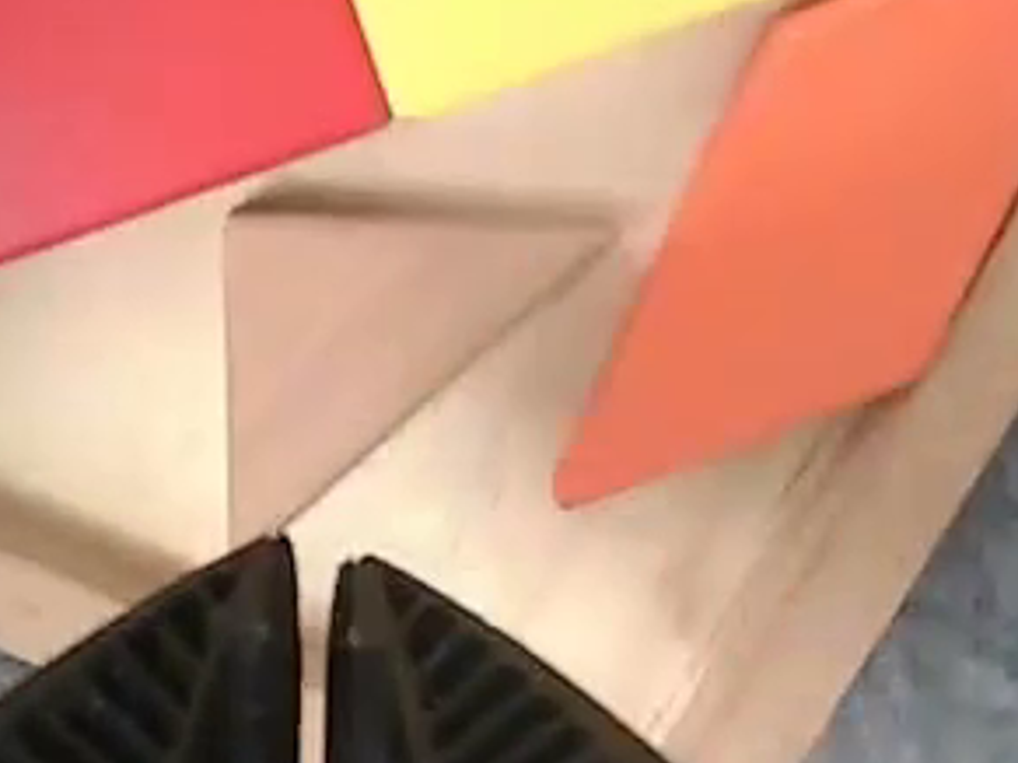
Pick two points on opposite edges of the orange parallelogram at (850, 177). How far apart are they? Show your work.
True span ~ 2.7 cm
Edges: (724, 109), (989, 251)
Span in the image = sqrt((989 - 724)**2 + (251 - 109)**2) = 301 px
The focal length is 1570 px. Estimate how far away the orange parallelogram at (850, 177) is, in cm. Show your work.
Distance from the camera = focal length * true span / span in the image = 1570 * 2.7 / 301 = 14.1 cm
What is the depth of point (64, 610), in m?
0.15
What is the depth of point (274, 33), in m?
0.13
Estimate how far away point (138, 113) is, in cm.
13.6
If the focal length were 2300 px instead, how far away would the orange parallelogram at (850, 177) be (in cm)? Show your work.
Distance from the camera = focal length * true span / span in the image = 2300 * 2.7 / 301 = 20.6 cm
